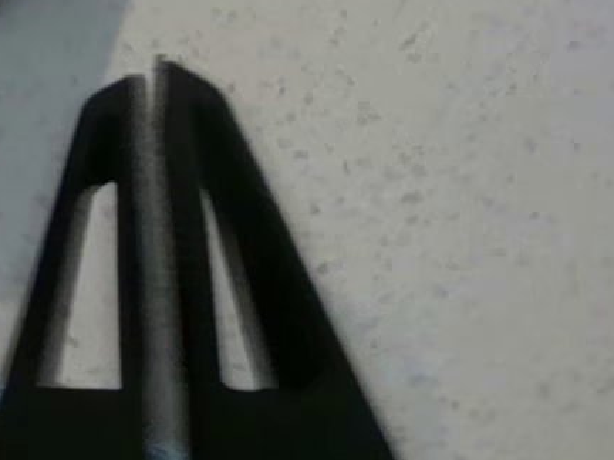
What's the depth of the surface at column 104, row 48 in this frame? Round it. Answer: 24 cm
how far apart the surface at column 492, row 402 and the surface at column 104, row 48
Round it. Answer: 13 cm
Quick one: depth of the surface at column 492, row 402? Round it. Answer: 24 cm
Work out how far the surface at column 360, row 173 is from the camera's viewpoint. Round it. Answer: 25 cm
